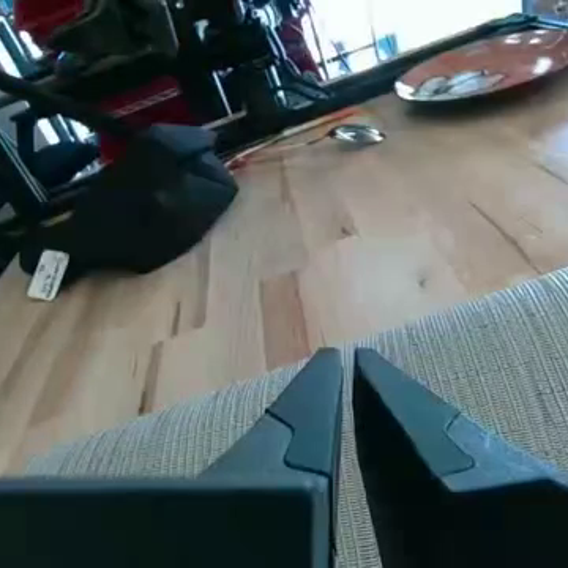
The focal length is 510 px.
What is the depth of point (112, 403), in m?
0.337
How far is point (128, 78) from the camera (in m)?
1.081
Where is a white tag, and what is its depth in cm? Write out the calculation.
Pixel: (48, 275)
Edge pixels: (40, 298), (56, 251)
Span in pixels = sqrt((56 - 40)^2 + (298 - 251)^2) = 50 px
Actual span: about 5.3 cm
Distance from the camera = focal length * actual span / span in pixels = 510 * 5.3 / 50 = 54.1 cm
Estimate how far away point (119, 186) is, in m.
0.499
